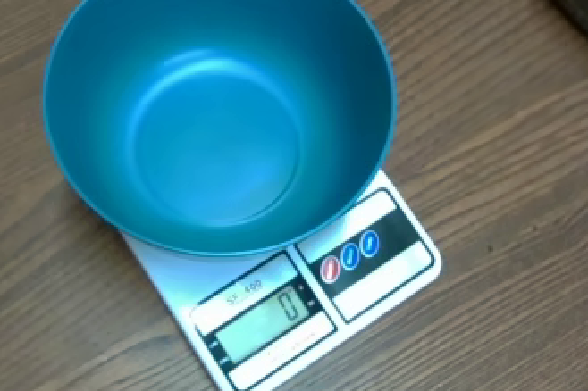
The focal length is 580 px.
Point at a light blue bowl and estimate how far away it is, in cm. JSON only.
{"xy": [218, 83], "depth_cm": 34.7}
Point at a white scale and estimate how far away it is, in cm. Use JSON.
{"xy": [267, 307], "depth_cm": 32.9}
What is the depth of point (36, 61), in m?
0.396
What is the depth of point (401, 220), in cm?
34.6
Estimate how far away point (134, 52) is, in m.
0.324
